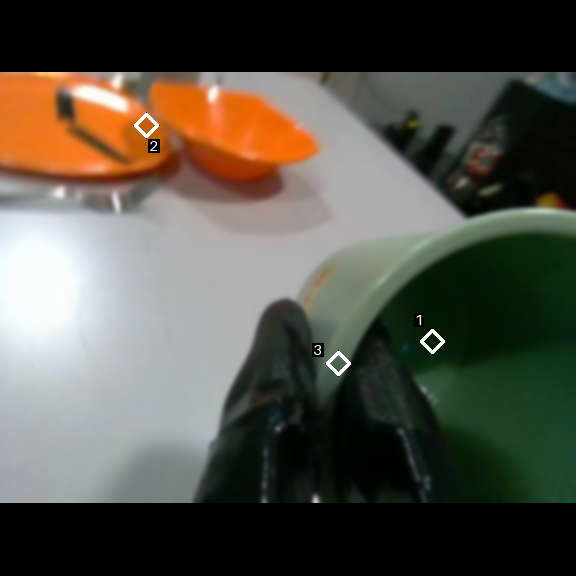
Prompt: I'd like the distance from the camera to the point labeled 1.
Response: 14.0 cm.

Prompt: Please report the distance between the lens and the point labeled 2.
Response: 37.1 cm.

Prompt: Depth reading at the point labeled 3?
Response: 6.6 cm.

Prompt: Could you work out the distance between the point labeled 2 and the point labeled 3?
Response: 38.4 cm.

